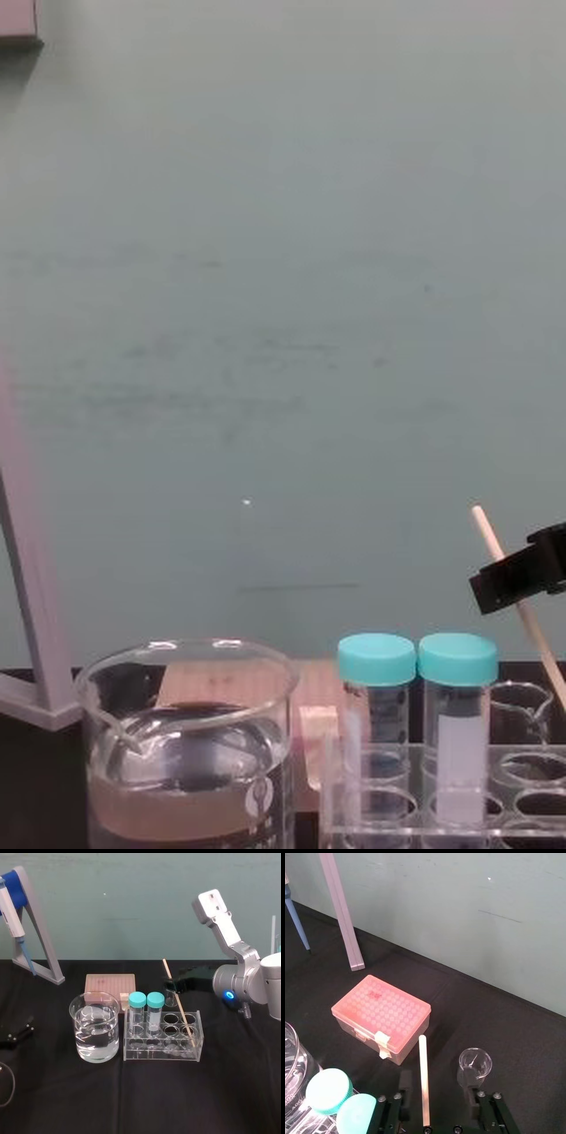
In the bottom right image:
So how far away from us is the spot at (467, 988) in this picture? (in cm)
Approximately 41.7cm.
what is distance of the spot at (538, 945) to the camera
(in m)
Approximately 0.619m.
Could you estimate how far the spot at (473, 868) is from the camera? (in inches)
Approximately 22.8in.
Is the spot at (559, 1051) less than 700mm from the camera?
Yes.
